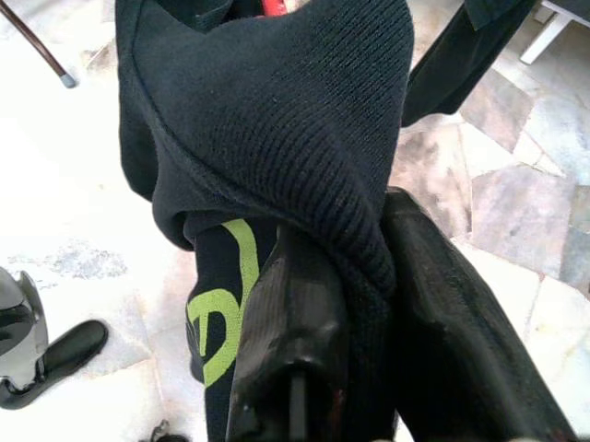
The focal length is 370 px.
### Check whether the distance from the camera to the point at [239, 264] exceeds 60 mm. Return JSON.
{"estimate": true}

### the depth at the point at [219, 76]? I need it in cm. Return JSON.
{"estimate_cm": 7.9}

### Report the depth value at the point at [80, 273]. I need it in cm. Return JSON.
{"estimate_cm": 74.4}

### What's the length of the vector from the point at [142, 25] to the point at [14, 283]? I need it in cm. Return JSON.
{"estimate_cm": 37.2}

